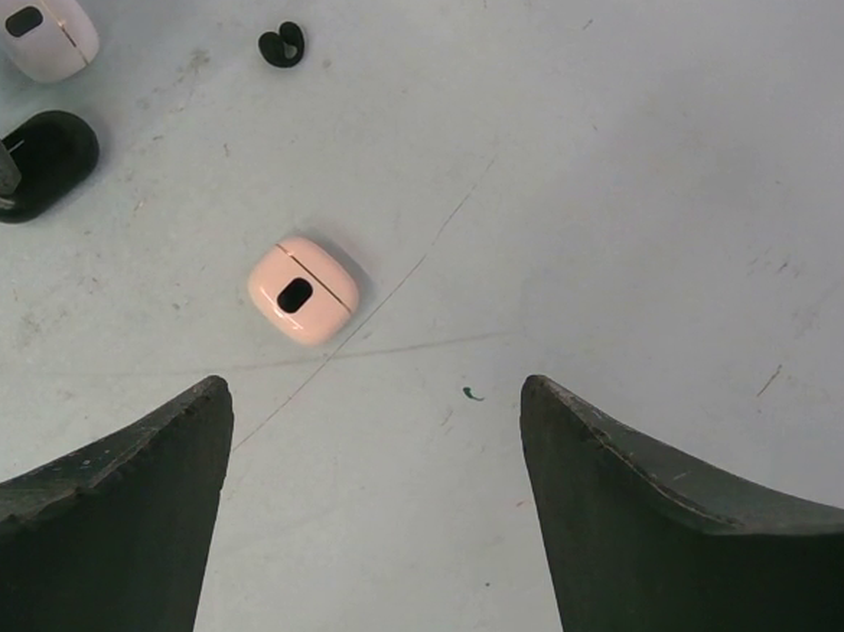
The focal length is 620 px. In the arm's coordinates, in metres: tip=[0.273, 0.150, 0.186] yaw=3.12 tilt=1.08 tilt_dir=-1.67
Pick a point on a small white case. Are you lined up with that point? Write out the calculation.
Small white case: pixel (41, 20)
Where the gripper would land if it went straight down: (333, 413)
Error right in the image ≈ -0.151 m
Error up in the image ≈ 0.197 m
Image right, in the arm's axes = (cos(yaw), sin(yaw)) = (cos(3.12), sin(3.12)) = (-1.000, 0.022)
Image up, in the arm's axes = (-sin(yaw), cos(yaw)) = (-0.022, -1.000)
Move = error right × image right + error up × image up = -0.151 × (-1.000, 0.022) + 0.197 × (-0.022, -1.000) = (0.147, -0.200) m
Goal = tip + move = (0.273, 0.150) + (0.147, -0.200) = (0.420, -0.050) m
Length of the move = √(0.147² + (-0.200)²) = 0.248 m
Lined up (within 0.02 m)? 0.248 ≥ 0.02, so no
